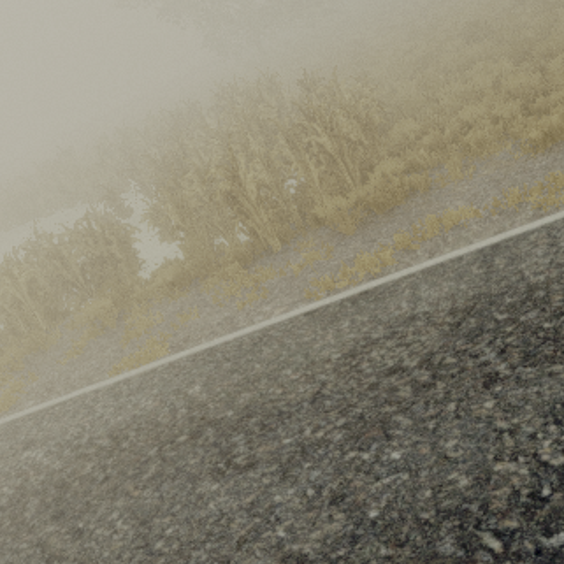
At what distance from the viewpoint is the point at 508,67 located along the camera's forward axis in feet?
34.3

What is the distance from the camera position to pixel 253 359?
254 inches

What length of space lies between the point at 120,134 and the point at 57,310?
13.4 meters

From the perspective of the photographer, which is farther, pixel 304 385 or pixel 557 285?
pixel 304 385

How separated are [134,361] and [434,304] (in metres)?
4.41

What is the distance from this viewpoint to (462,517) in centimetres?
367

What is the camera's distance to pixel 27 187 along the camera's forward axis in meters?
27.2

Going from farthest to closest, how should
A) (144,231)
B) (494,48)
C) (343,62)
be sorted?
1. (343,62)
2. (144,231)
3. (494,48)

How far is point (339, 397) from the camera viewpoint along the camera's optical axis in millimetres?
5157

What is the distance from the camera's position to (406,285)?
6233 mm

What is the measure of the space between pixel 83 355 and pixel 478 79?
8.82m

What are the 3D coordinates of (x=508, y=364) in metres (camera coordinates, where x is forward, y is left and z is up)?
(4.49, -1.79, -0.63)

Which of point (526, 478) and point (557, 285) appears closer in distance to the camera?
point (526, 478)

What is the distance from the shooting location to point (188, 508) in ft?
16.2

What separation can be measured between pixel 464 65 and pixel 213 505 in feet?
38.0

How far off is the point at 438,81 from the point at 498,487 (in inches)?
413

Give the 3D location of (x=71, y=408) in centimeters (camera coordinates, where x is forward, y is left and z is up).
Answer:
(761, 267, -155)

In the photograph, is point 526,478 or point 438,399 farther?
point 438,399

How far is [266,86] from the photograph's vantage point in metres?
16.3

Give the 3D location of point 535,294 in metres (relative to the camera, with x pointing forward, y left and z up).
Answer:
(5.03, -2.29, -0.09)

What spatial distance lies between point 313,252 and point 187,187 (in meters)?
4.41

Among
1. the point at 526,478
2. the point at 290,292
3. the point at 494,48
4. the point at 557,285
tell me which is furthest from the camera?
the point at 494,48

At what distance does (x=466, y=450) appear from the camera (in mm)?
4042
